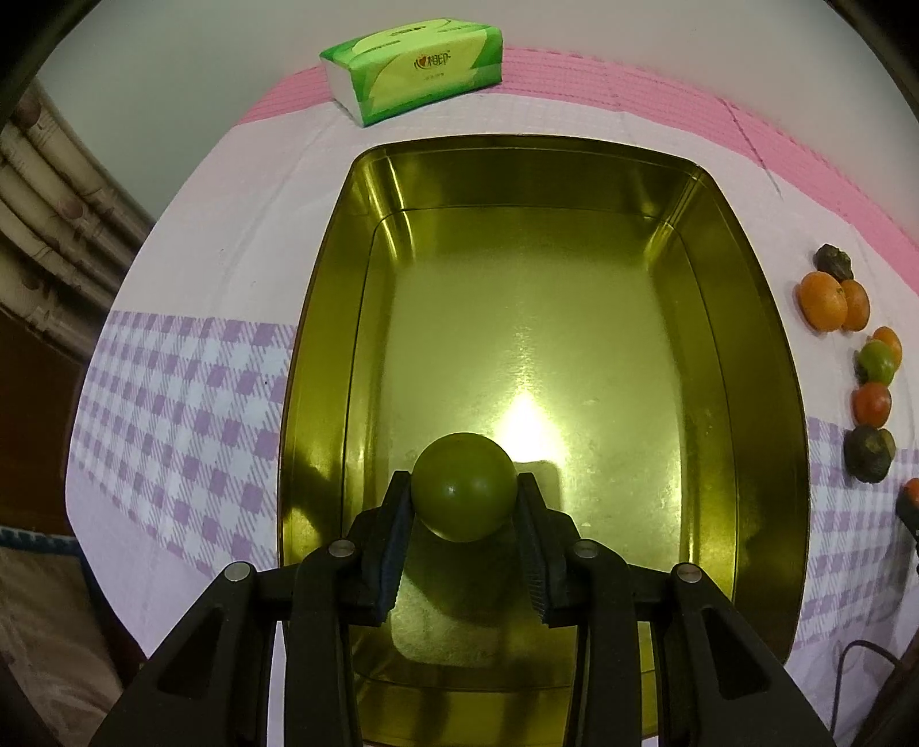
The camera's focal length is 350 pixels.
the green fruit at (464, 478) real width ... 3.3 centimeters
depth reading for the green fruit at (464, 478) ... 10.4 centimeters
